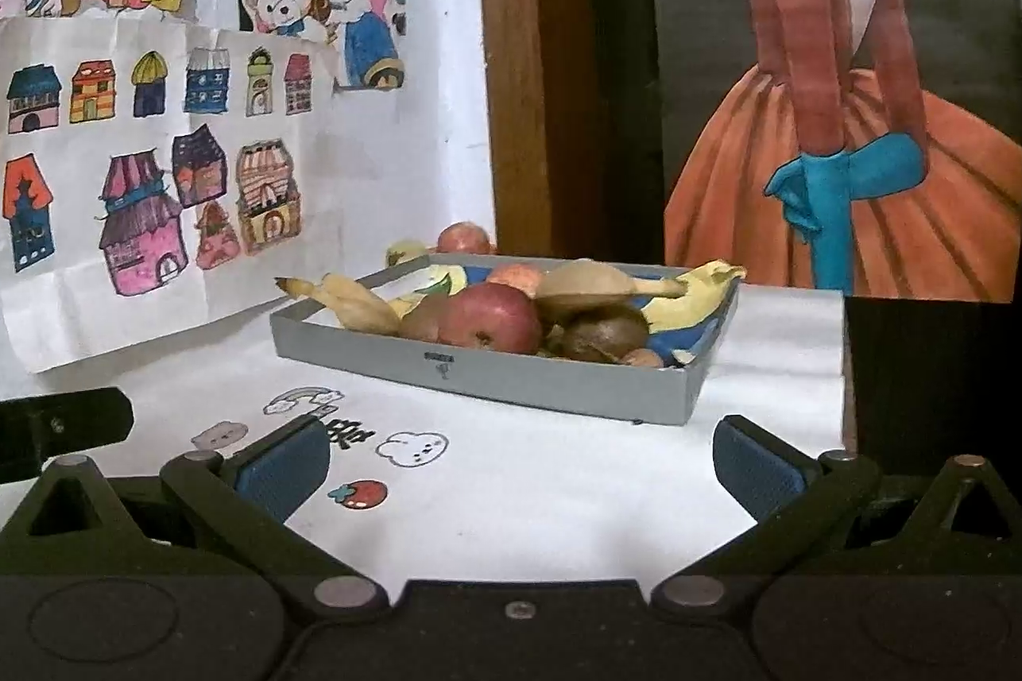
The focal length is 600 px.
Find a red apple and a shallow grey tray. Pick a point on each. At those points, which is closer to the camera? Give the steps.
Red apple: at (489, 316), depth ≈ 38.4 cm
Shallow grey tray: at (613, 391), depth ≈ 34.2 cm
Depths: 34.2 < 38.4
Closer to the camera: shallow grey tray
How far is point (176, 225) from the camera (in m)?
0.431
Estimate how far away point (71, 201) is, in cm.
34.7
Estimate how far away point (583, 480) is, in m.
0.291
